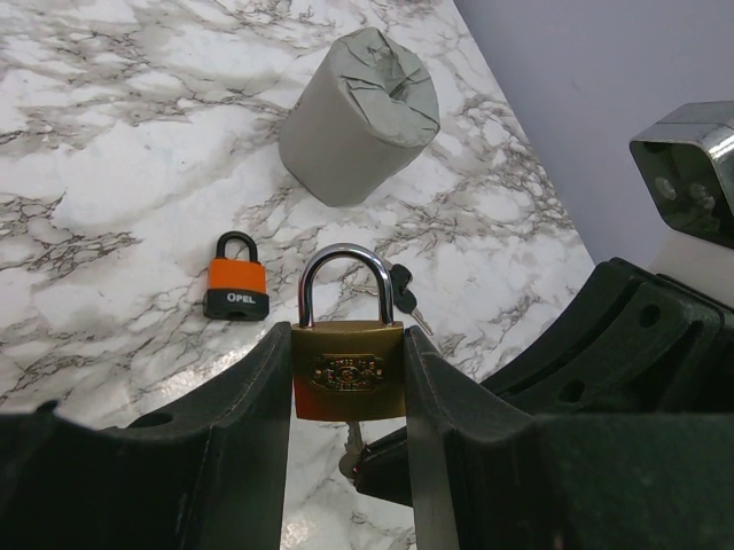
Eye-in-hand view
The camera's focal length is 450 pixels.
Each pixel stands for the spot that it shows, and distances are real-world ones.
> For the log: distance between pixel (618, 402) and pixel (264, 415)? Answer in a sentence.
Pixel (264, 415) lies at a distance from pixel (618, 402) of about 10.9cm.
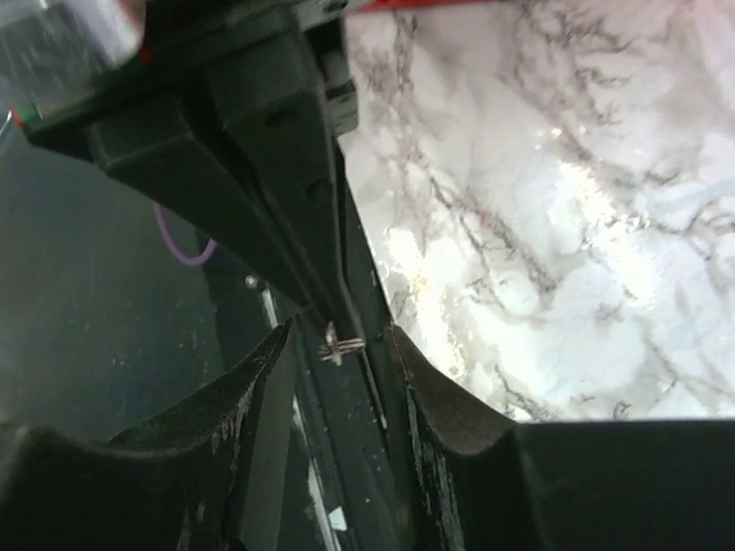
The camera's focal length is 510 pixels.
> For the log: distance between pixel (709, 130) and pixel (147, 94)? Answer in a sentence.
Pixel (147, 94) lies at a distance from pixel (709, 130) of about 35.1cm.
